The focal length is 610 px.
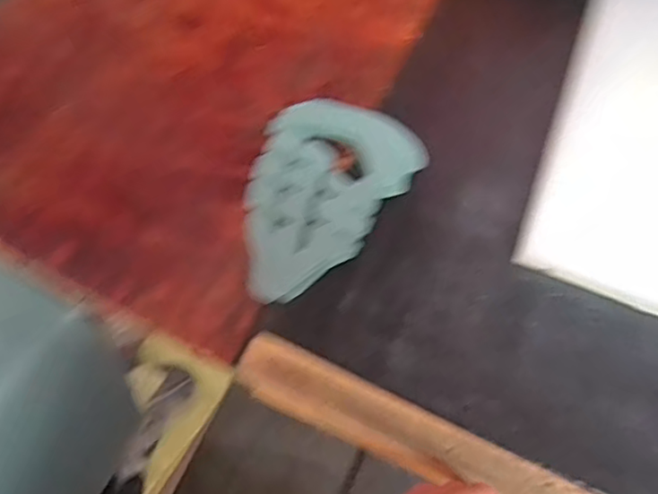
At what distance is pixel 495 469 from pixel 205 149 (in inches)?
14.45

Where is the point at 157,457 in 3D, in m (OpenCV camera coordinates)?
(-0.321, 0.394, 1.138)

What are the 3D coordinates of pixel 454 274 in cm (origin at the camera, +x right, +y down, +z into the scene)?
(10.4, 2.3, 50.4)

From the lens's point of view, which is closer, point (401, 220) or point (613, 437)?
point (613, 437)

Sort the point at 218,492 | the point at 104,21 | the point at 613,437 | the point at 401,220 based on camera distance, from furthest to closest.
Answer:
the point at 218,492 > the point at 104,21 > the point at 401,220 > the point at 613,437

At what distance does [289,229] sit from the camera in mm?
517

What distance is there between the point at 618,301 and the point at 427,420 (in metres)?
0.201

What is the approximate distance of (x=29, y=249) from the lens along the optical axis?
50.9 centimetres

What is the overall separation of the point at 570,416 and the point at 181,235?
0.342m

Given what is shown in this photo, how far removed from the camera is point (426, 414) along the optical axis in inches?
17.23

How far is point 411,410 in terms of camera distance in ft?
1.439

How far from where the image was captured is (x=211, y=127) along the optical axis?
583 mm

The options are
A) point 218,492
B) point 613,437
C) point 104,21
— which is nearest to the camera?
point 613,437

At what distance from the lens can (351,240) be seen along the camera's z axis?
513 millimetres

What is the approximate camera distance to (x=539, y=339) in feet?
1.586

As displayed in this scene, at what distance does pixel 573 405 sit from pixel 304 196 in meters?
0.272

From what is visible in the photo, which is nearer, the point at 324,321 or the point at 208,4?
the point at 324,321

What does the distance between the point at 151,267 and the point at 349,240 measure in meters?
0.167

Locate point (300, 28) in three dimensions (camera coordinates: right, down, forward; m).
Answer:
(-0.030, -0.229, 0.632)

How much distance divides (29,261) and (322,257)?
246 millimetres

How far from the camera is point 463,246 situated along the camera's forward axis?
517 millimetres

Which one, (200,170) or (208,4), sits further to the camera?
(208,4)

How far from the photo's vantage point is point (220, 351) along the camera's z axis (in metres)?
0.482
